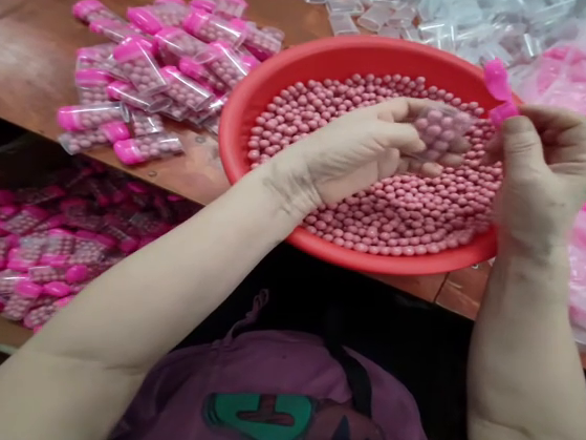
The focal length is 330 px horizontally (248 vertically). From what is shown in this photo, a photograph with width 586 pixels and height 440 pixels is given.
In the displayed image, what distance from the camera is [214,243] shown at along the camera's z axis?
221mm

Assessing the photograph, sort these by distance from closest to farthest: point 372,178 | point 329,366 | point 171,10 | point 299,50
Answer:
point 372,178 < point 299,50 < point 329,366 < point 171,10

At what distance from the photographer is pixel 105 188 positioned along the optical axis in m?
0.682

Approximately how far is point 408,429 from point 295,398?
6.85 inches

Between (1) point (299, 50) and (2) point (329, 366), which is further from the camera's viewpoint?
(2) point (329, 366)

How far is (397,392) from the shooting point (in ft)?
1.310

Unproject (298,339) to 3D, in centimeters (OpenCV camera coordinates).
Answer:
(0.8, 19.9, 42.4)

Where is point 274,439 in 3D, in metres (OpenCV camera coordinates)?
(-0.011, 0.187, 0.219)

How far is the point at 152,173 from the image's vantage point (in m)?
0.399

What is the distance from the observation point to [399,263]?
272 millimetres

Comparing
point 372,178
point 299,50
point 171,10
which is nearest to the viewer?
point 372,178

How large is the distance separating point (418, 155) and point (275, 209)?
0.433ft

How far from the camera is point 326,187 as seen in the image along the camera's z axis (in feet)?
0.771

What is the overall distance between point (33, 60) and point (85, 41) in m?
0.071

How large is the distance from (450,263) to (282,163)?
0.181 meters

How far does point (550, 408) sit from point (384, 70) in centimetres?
45.3

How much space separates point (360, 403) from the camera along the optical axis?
325mm

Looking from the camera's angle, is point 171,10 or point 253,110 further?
point 171,10

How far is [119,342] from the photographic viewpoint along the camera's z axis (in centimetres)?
22.0

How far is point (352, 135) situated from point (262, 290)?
14.57 inches

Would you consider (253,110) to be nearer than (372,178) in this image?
No

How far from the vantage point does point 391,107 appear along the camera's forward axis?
0.239 meters

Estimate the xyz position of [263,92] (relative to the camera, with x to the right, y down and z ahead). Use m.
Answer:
(-0.028, -0.167, 0.325)
